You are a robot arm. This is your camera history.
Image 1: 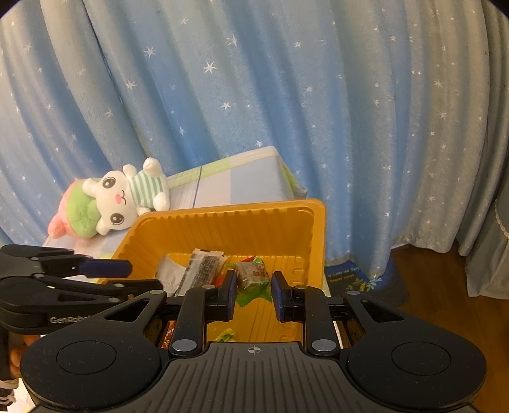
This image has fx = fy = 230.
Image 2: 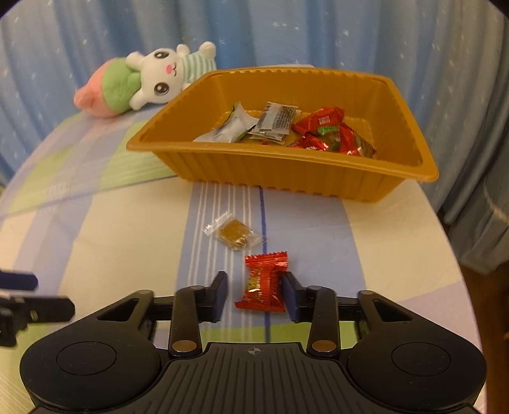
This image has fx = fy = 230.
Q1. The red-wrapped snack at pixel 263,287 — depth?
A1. about 6.1 inches

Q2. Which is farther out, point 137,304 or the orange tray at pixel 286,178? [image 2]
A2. the orange tray at pixel 286,178

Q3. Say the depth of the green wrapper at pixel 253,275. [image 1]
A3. about 5.6 inches

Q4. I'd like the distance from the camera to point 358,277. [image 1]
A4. about 40.7 inches

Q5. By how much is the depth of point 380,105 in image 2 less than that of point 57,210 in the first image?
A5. 17.6 inches

